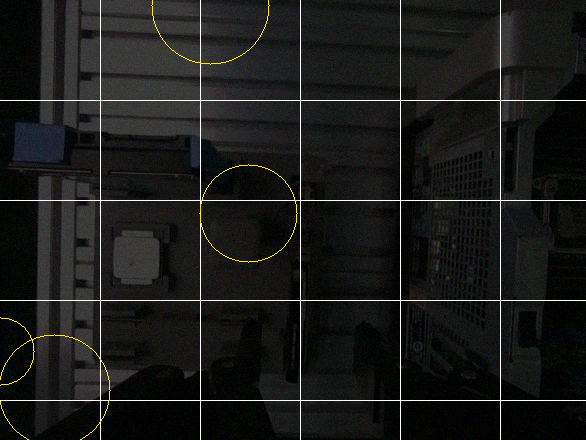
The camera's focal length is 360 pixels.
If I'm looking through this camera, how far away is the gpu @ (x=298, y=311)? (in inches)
10.9 in

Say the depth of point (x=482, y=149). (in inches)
8.9 in

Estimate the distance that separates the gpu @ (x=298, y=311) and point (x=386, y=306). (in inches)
4.8 in

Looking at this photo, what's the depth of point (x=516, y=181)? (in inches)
8.0 in

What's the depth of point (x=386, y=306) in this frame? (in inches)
14.1 in

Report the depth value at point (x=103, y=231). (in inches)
13.4 in

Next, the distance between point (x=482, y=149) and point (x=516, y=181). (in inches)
1.3 in

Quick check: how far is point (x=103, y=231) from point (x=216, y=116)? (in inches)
6.1 in

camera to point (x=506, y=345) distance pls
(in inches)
7.7 in

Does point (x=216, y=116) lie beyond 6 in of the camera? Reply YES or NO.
YES

